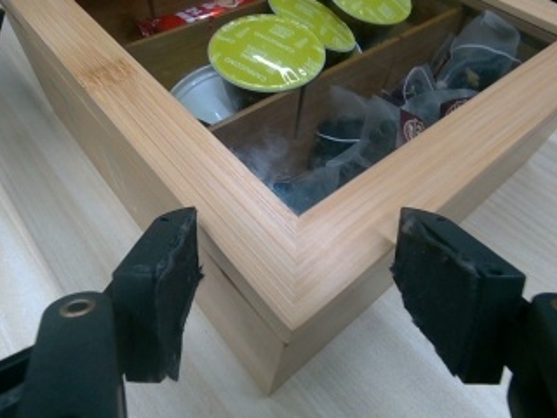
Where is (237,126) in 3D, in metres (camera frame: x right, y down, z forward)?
(-0.017, -0.033, 0.152)

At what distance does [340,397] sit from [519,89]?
5.82 inches

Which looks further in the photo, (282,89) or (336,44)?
(336,44)

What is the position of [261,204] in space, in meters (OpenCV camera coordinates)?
(-0.005, -0.001, 0.110)

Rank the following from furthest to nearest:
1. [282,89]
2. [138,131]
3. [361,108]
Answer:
[361,108] > [282,89] > [138,131]

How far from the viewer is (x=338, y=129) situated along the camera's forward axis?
194 mm

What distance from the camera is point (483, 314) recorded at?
6.8cm

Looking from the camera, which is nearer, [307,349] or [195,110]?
[307,349]

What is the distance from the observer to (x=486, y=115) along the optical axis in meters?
0.144

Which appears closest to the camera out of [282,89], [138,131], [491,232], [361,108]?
[138,131]

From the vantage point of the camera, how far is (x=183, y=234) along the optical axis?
0.257 feet

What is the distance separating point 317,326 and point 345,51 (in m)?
0.146

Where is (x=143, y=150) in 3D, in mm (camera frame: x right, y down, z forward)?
(-43, -19, 119)

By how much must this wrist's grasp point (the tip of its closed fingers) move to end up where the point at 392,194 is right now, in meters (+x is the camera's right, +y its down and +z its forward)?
(0.030, -0.011, 0.004)

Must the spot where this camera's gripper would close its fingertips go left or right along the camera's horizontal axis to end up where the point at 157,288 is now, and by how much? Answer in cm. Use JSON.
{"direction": "left", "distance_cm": 2.5}

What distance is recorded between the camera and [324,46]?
0.191m

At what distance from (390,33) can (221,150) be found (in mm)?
157

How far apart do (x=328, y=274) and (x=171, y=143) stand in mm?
65

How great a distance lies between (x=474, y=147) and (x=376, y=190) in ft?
0.144

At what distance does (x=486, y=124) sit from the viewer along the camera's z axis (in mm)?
141

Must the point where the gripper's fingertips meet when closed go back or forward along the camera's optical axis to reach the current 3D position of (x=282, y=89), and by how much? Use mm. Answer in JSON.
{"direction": "forward", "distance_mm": 48}

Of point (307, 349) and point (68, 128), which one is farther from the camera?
point (68, 128)

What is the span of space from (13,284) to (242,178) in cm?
14.1

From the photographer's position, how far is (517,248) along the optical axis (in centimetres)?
21.7

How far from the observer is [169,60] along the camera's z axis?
0.628ft

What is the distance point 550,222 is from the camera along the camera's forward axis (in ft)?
0.755

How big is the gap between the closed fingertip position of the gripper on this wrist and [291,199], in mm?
57
